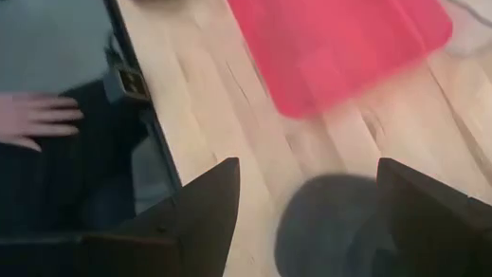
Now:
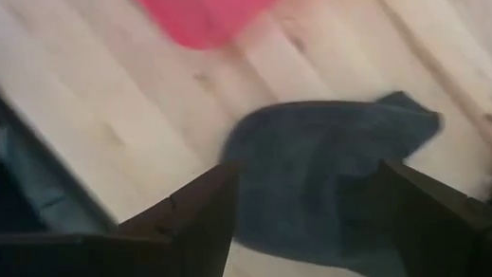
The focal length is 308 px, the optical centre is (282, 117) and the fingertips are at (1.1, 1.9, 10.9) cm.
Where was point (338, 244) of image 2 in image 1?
out of view
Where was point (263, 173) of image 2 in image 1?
[318, 226]
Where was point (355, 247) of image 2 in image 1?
out of view
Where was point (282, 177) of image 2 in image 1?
[333, 235]
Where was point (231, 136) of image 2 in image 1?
[301, 189]
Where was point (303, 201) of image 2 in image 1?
[345, 263]
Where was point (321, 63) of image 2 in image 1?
[387, 148]
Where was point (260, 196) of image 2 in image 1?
[311, 244]
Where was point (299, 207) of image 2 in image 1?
[340, 265]
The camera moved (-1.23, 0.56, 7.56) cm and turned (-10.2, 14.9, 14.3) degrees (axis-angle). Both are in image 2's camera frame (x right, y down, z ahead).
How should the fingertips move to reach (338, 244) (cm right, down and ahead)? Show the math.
Same point in image 1: out of view, so can't triangulate
Depth by eye ≈ 28.0 cm
Right of the camera = (x − centre x) × depth / focal length = (338 − 282) × 28.0 / 308 = 5.1 cm
Down from the camera = (y − centre y) × depth / focal length = (244 − 117) × 28.0 / 308 = 11.5 cm
From the fingertips = (right, down, depth) − fingertips = (5.1, 11.5, 28.0) − (1.1, 1.9, 10.9) = (4.0, 9.6, 17.1) cm
Would the fingertips close on that exact spot? no
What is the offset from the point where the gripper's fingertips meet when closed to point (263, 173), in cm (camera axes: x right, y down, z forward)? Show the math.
Same point in image 1: (318, 226)
Lens distortion: small
Without the rotation = (318, 226) rotated by (10.2, -14.9, -14.3) degrees = (256, 165)
Disparity in y = 165 − 173 = -8 px, too small to triangulate
Depth by eye ≈ 27.7 cm
Right of the camera = (x − centre x) × depth / focal length = (263 − 282) × 27.7 / 308 = -1.7 cm
Down from the camera = (y − centre y) × depth / focal length = (173 − 117) × 27.7 / 308 = 5.0 cm
From the fingertips = (right, down, depth) − fingertips = (-1.7, 5.0, 27.7) − (1.1, 1.9, 10.9) = (-2.8, 3.1, 16.8) cm
Would the fingertips close on that exact spot? no
